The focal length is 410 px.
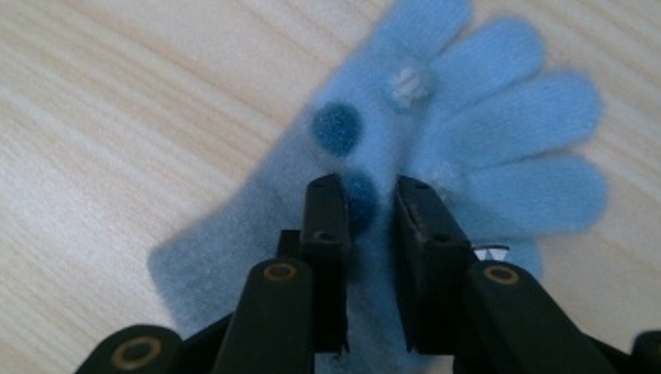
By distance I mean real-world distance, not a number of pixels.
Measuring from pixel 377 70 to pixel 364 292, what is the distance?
4.9cm

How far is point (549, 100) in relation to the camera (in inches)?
3.58

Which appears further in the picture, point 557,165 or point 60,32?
point 60,32

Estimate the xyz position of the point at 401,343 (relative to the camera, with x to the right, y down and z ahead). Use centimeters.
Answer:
(1.5, 3.3, 8.7)

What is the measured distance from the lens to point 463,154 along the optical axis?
0.089 metres

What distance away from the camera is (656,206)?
4.39 inches

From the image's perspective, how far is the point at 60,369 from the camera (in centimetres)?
11.2

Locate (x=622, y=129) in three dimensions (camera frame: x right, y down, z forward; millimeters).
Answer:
(81, -16, 112)

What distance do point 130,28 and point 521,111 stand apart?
0.352 feet

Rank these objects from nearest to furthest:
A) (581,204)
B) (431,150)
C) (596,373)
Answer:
(596,373) → (431,150) → (581,204)

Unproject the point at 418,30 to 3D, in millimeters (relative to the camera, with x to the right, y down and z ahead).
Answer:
(20, -36, 93)

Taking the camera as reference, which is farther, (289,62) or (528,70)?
(289,62)

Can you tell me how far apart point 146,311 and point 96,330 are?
0.018 meters

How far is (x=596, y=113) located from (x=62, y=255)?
6.07 inches

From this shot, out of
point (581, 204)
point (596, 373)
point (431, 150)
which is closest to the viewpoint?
point (596, 373)

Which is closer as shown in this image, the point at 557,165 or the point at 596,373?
the point at 596,373

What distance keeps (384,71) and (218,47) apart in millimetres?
53

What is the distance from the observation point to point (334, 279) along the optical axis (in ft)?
0.226

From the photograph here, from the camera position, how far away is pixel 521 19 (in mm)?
114

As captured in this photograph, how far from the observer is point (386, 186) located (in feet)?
0.291

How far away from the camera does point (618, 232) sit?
11.2 centimetres

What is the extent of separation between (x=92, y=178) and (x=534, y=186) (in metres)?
0.115

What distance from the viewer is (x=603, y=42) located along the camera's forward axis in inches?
4.46
